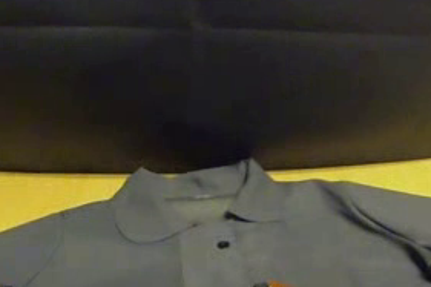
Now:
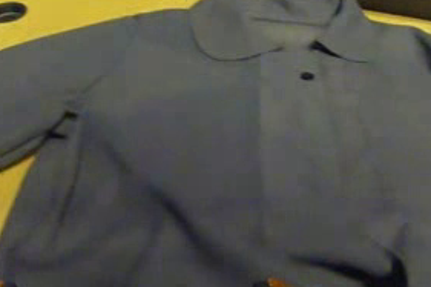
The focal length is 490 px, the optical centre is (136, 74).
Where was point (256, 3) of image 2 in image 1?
[170, 185]
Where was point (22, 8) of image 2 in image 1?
out of view
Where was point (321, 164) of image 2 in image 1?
out of view
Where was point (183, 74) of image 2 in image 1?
[112, 260]
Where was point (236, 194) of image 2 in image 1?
out of view
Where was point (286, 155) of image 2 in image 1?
out of view
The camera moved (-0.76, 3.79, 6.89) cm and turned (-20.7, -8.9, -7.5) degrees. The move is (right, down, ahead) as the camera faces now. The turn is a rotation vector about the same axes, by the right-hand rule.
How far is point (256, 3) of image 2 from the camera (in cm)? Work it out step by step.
In image 1: (170, 185)
Lens distortion: too large to triangulate
Estimated depth ≈ 57.4 cm
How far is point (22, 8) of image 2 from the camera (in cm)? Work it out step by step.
In image 1: out of view, so can't triangulate
Estimated depth ≈ 63.3 cm
